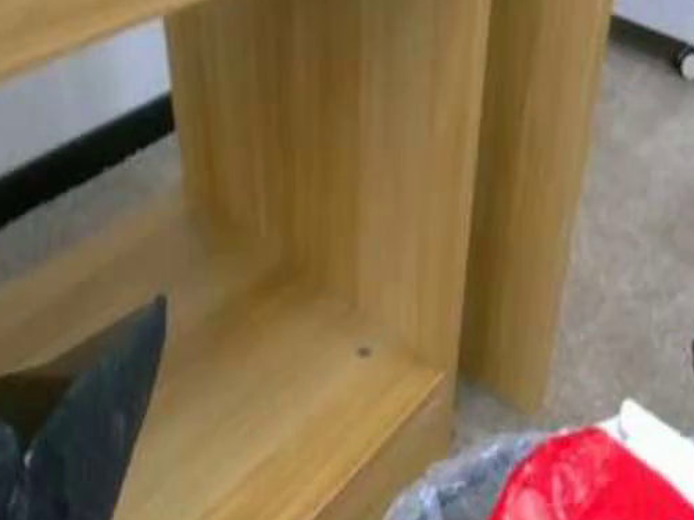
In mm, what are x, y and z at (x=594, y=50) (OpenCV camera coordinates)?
(195, -123, 534)

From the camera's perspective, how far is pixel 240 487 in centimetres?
50.8

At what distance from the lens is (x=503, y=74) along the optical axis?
1.893ft

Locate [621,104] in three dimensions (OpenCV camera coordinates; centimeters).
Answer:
(50.6, -21.4, 124.4)

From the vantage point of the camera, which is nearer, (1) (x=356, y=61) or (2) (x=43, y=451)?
(2) (x=43, y=451)

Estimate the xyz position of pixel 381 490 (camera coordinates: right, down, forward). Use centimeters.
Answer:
(2.9, 14.8, 56.7)

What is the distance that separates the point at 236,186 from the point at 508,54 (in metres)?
0.31

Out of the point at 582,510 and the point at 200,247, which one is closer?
the point at 582,510

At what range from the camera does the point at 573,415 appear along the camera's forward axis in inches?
29.08

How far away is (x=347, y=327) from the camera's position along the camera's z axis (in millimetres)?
631

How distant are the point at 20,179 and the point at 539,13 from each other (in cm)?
75.6

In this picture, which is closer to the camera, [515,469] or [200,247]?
[515,469]

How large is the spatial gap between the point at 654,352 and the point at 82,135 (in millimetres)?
831

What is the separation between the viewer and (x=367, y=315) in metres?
0.65

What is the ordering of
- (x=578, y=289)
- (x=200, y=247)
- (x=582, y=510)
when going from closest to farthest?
(x=582, y=510) < (x=200, y=247) < (x=578, y=289)

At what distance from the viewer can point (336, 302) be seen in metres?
0.66

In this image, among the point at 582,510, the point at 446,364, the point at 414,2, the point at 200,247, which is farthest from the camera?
the point at 200,247

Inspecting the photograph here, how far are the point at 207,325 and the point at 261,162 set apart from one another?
138 millimetres

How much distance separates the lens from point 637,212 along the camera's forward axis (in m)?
1.01

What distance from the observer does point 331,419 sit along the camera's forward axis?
553mm

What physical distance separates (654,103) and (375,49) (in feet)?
2.98

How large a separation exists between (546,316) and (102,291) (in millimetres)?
429

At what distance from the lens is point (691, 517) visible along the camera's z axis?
25.4 cm
